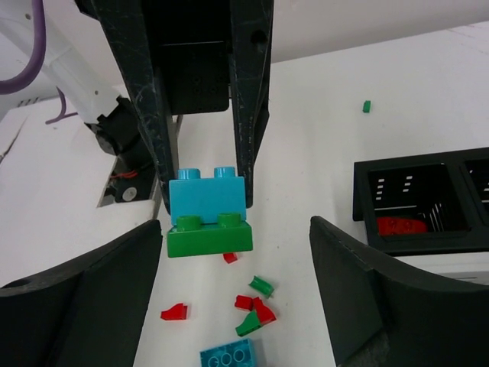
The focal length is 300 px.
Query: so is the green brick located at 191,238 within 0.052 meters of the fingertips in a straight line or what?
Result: Yes.
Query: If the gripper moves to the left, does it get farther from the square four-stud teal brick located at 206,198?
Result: No.
